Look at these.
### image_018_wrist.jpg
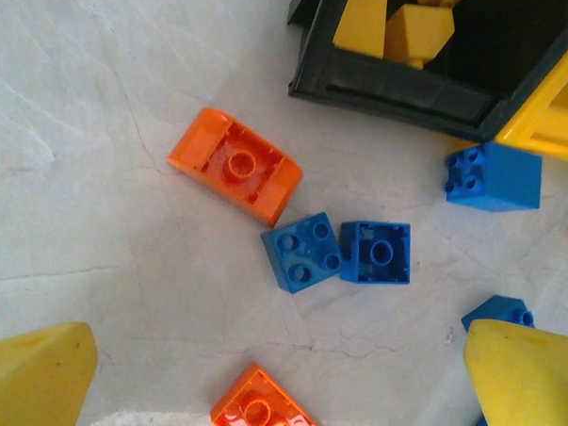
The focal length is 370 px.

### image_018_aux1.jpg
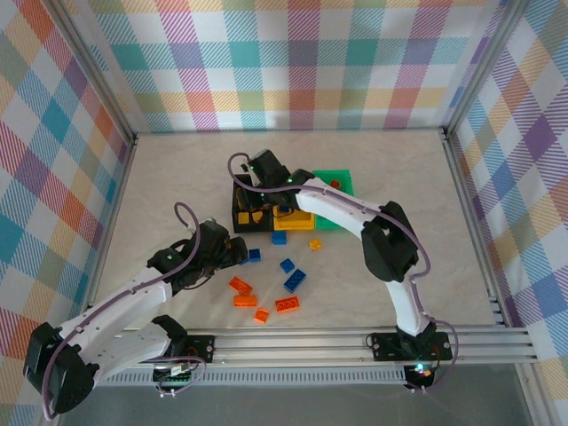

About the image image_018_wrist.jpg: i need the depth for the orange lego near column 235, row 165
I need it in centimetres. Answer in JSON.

{"value_cm": 17.7}

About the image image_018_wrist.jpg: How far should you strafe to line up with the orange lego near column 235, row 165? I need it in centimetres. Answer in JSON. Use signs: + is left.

{"left_cm": 2.0}

